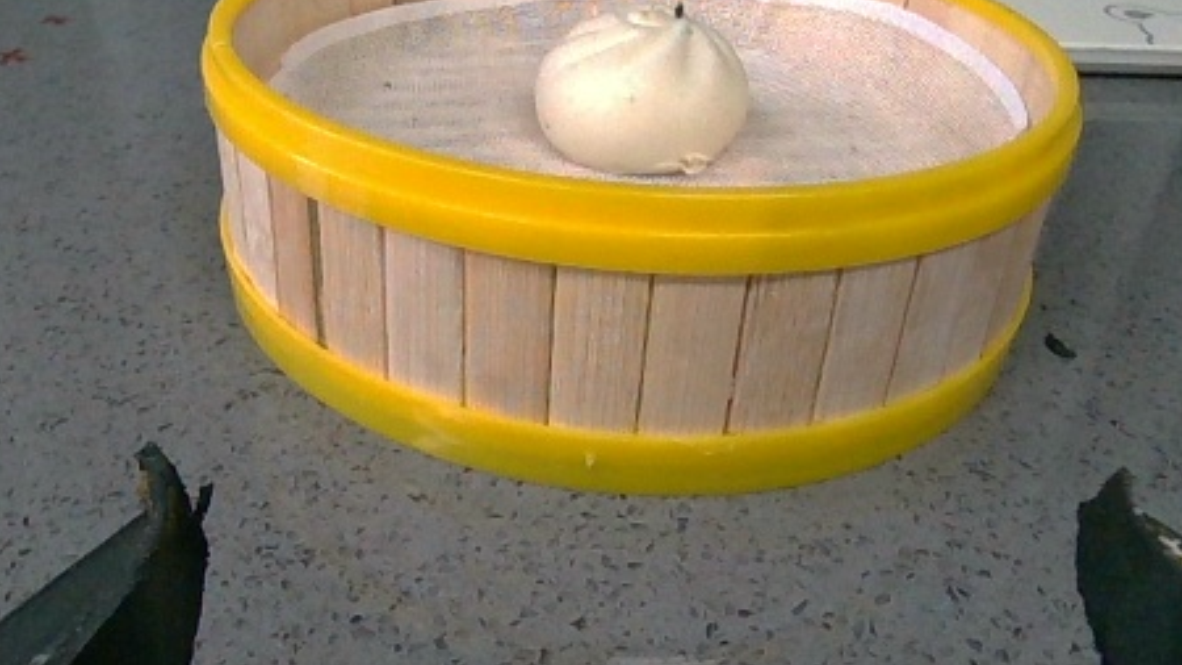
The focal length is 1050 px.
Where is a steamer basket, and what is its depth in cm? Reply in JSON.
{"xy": [587, 335], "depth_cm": 19.3}
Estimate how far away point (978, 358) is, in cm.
23.1
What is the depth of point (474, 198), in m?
0.185
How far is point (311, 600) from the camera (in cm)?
18.6
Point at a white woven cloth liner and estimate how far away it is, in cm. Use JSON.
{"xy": [862, 88], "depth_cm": 32.8}
